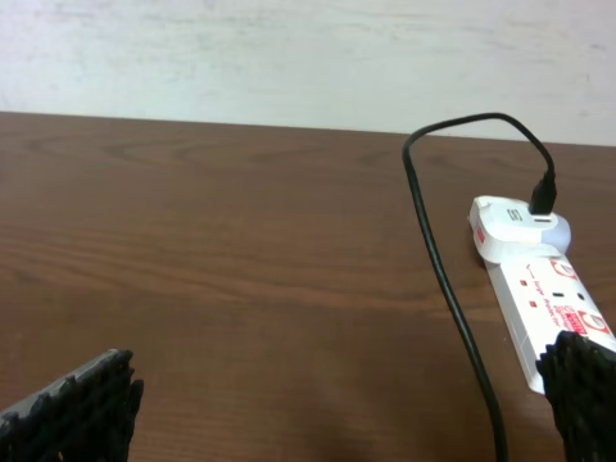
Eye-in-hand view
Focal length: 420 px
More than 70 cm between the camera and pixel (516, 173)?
No
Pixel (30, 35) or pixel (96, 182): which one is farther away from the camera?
pixel (30, 35)
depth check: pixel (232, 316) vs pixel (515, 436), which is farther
pixel (232, 316)
